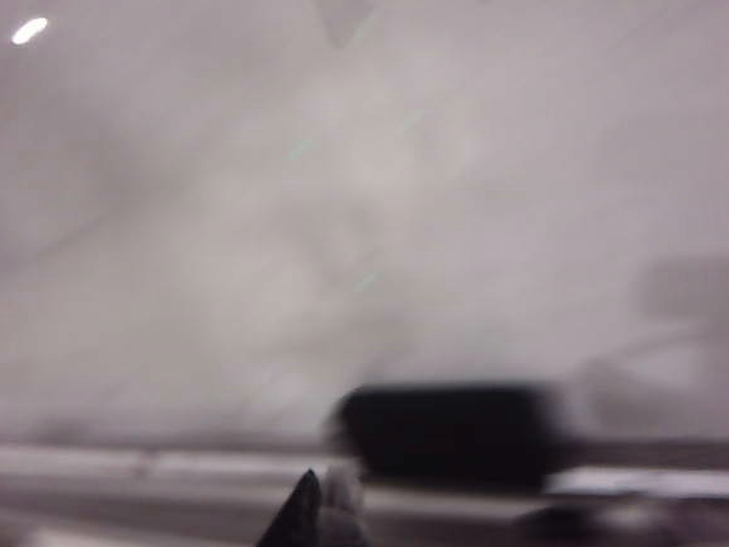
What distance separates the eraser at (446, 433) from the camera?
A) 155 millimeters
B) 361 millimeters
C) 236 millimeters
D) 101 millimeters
B
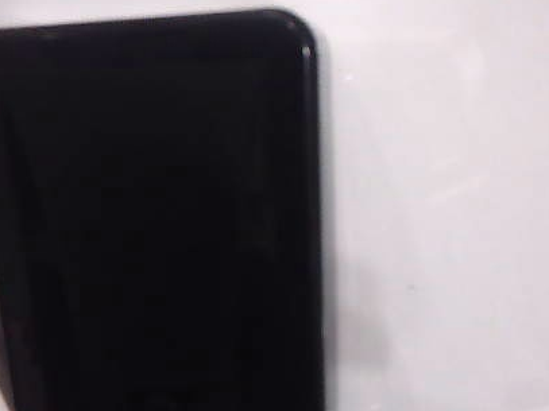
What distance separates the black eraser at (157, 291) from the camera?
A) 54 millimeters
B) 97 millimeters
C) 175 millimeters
B
